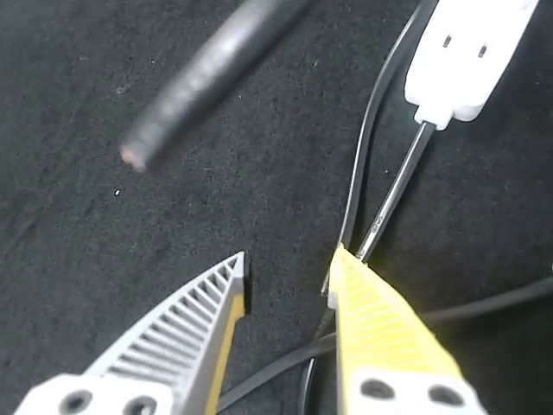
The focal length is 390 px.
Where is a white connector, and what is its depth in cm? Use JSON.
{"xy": [471, 36], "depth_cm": 13.1}
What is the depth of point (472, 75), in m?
0.130
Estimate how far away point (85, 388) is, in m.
0.072
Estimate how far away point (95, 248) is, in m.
0.170
